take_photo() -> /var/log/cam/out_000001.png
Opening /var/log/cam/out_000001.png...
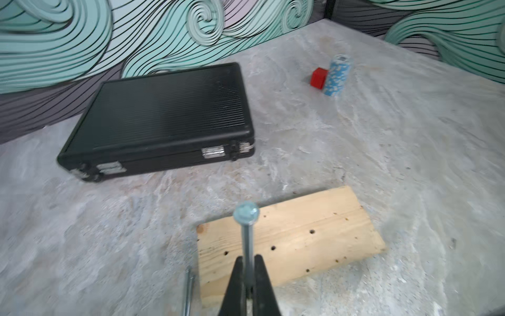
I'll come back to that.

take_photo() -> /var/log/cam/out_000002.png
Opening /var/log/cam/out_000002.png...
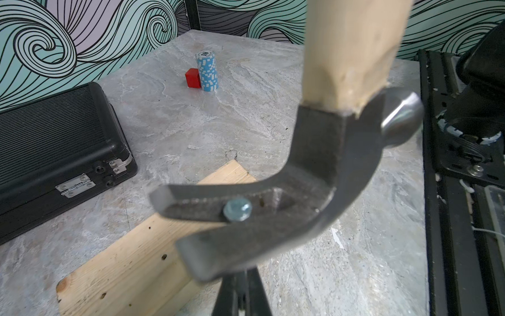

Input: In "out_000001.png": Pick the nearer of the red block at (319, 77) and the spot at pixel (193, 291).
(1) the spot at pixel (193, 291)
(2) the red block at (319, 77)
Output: (1)
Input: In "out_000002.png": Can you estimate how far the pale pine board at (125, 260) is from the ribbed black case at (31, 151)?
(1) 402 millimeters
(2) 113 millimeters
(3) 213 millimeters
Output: (3)
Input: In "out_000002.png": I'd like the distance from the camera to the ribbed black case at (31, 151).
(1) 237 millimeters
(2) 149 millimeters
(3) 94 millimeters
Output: (1)
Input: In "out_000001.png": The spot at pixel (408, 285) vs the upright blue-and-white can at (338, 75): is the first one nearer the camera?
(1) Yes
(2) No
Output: (1)
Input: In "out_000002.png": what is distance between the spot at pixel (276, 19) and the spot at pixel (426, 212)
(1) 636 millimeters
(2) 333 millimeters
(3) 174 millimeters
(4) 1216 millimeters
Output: (1)
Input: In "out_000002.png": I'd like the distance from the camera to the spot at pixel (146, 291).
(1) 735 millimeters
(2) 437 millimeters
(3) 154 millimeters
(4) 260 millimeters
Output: (3)
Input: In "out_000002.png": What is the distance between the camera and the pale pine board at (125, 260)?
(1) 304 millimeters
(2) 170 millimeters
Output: (2)
